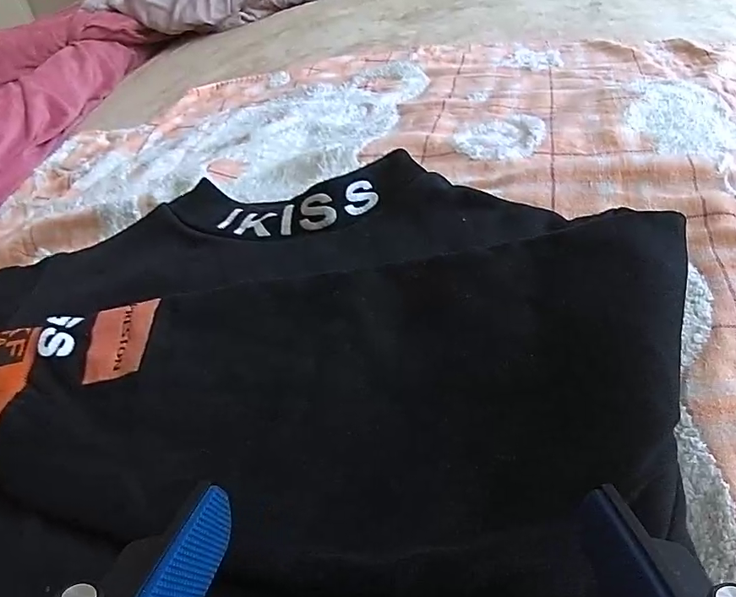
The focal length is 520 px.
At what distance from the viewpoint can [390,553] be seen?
0.453ft

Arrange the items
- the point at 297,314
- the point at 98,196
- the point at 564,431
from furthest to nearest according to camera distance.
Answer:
the point at 98,196 → the point at 297,314 → the point at 564,431

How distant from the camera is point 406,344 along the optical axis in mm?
196

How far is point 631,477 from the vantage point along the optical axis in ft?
0.427

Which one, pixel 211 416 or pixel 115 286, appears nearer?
pixel 211 416

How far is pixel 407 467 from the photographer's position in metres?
0.161

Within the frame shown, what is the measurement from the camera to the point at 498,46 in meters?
0.472

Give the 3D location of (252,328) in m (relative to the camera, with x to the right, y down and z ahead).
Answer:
(-0.050, 0.013, 0.221)

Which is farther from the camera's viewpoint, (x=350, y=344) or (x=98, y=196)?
(x=98, y=196)

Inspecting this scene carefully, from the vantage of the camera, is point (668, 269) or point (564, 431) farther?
point (668, 269)

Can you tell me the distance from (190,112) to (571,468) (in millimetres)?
513

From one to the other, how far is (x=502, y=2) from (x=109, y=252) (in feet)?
1.971

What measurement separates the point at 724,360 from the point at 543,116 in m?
0.224

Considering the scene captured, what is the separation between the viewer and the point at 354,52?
0.541m

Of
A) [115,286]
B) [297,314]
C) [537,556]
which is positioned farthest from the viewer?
[115,286]

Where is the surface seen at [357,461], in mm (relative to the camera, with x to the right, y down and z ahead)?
(-4, 54, 167)

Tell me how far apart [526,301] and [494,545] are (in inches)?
3.66

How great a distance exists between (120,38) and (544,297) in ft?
3.590

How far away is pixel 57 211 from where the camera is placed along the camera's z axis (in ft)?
1.381

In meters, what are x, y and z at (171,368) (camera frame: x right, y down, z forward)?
(-0.086, 0.029, 0.213)

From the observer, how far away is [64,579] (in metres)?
0.151

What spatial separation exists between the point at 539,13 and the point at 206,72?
18.18 inches

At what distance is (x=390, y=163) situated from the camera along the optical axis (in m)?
0.274
